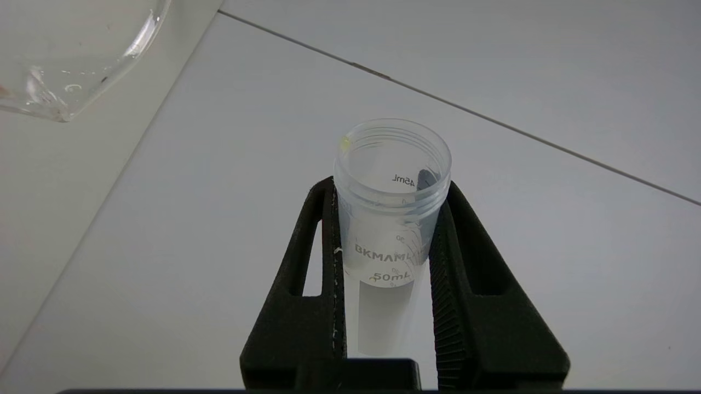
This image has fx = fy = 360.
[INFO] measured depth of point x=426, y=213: 0.137m
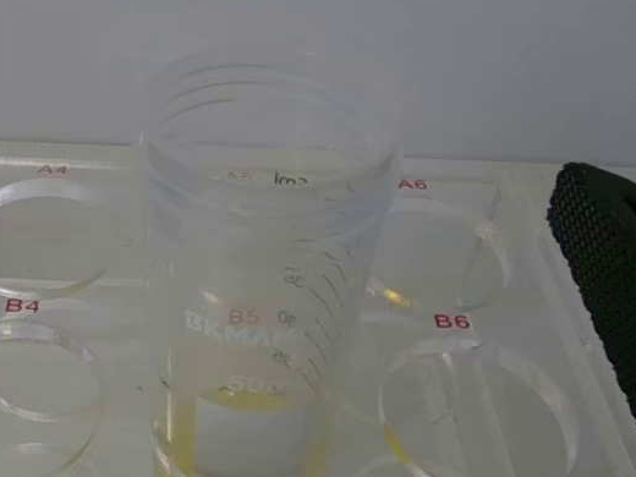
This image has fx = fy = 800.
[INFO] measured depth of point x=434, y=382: 0.205m
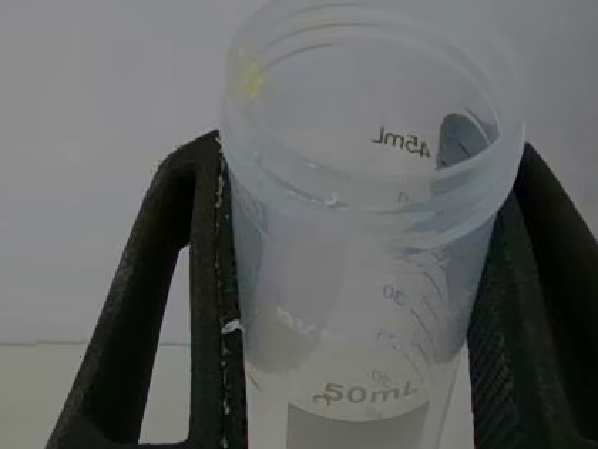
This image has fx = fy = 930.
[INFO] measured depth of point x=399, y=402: 0.153m
